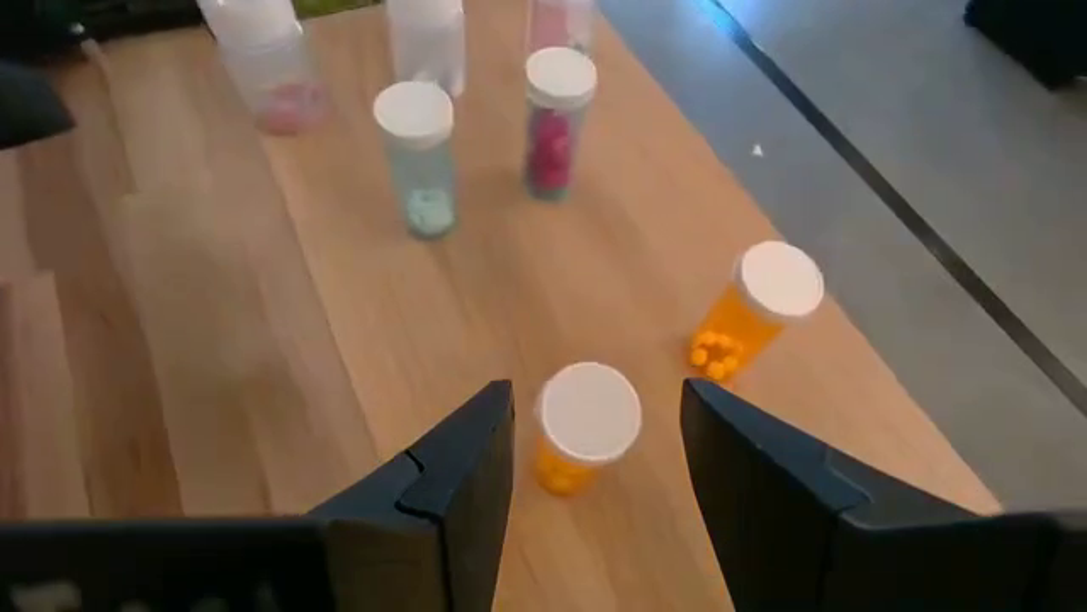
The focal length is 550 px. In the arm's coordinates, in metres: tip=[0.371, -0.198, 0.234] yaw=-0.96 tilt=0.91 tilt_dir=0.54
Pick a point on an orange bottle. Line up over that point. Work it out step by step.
Orange bottle: at (583, 424)
Where the gripper would land: (586, 444)
Gap right in the picture ≈ -0.002 m
Gap up in the picture ≈ 0.005 m
Picture right, in the arm's axes = (cos(yaw), sin(yaw)) = (cos(-0.96), sin(-0.96)) = (0.574, -0.819)
Picture up, in the arm's axes = (-sin(yaw), cos(yaw)) = (0.819, 0.574)
Move = gap right × picture right + gap up × picture up = -0.002 × (0.574, -0.819) + 0.005 × (0.819, 0.574) = (0.003, 0.005) m
New position = tip + move = (0.371, -0.198) + (0.003, 0.005) = (0.374, -0.193) m
Length of the move = √(0.003² + 0.005²) = 0.006 m
Lined up to begin with (within 0.02 m)? 0.006 < 0.02, so yes
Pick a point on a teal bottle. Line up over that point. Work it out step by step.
Teal bottle: at (418, 160)
Where the gripper would land: (586, 444)
Gap right in the picture ≈ -0.055 m
Gap up in the picture ≈ 0.098 m
Picture right, in the arm's axes = (cos(yaw), sin(yaw)) = (cos(-0.96), sin(-0.96)) = (0.574, -0.819)
Picture up, in the arm's axes = (-sin(yaw), cos(yaw)) = (0.819, 0.574)
Move = gap right × picture right + gap up × picture up = -0.055 × (0.574, -0.819) + 0.098 × (0.819, 0.574) = (0.049, 0.101) m
New position = tip + move = (0.371, -0.198) + (0.049, 0.101) = (0.420, -0.097) m
Length of the move = √(0.049² + 0.101²) = 0.112 m
Lined up to begin with (within 0.02 m)? 0.112 ≥ 0.02, so no
